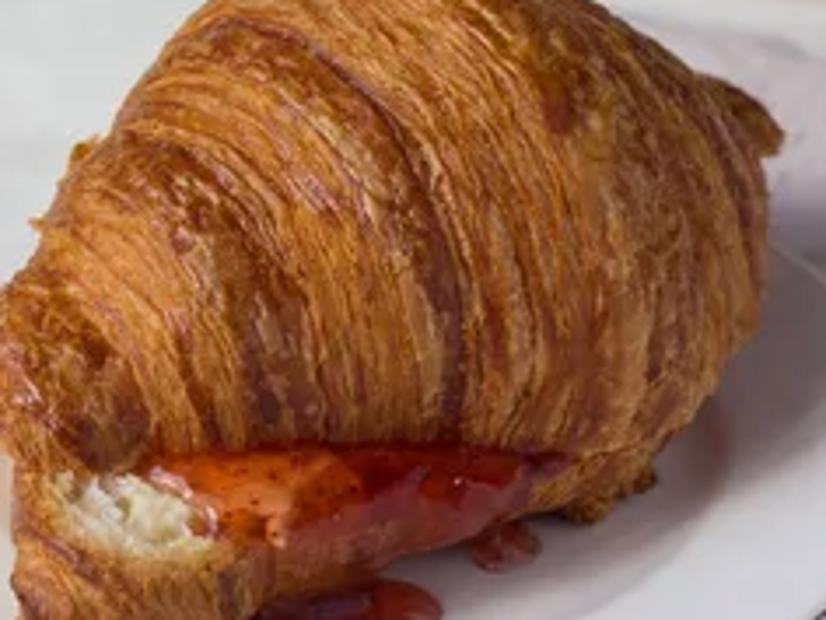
**Is it more than 0.32 m from the camera to the croissant? Write 1 for yes and 0 for no.**
1

**For this image, determine the depth of the spot at pixel (127, 348). Use metres.**
0.649 m

**Less than 0.3 m between the lens and the spot at pixel (526, 513)? Write 1 for yes and 0 for no.**
0

**How much distance separates the camera from the spot at pixel (71, 317) (metres)?**
0.653 m

**Give the depth of the spot at pixel (495, 54) relative to the camera. Use metres.**
0.666 m

**dist the croissant at (358, 295) to the spot at pixel (526, 513) (metres)?**
0.044 m

**What's the length of the vector from the spot at pixel (71, 317) to the spot at pixel (127, 348) (metres)?**
0.010 m

